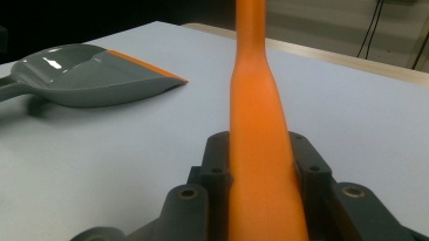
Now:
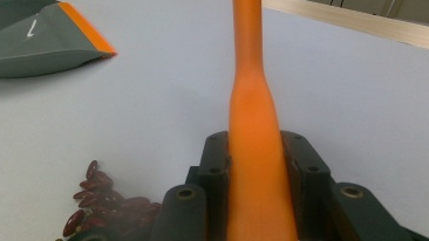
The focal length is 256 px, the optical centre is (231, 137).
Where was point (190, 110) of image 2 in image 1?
hidden
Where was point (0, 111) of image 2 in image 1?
[87, 136]
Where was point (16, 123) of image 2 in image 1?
[103, 147]
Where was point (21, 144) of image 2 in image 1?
[110, 167]
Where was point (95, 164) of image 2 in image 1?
hidden
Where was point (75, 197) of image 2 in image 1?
hidden
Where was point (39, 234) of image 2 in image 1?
out of view
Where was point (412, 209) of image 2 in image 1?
out of view
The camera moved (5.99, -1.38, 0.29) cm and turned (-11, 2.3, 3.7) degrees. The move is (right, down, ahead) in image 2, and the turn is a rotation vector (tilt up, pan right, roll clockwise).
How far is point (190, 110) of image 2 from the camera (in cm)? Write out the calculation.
Same point in image 1: hidden, so can't triangulate
Depth ≈ 21.5 cm
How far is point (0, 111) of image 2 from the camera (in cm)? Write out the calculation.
Same point in image 1: (87, 136)
Lens distortion: small
With the camera's turn undone = (87, 136) rotated by (11, -2.3, -3.7) degrees = (69, 96)
Disparity in x = 69 - 0 = 69 px
Pixels from centre = 69 - 231 = -162 px
Depth = (focal length * move right - pixels from centre * move ahead) / disparity = (256 * 5.99 - (-162) * 0.29) / 69 = (1533.44 - (-46.98)) / 69 = 1580.42 / 69 = 22.9 cm
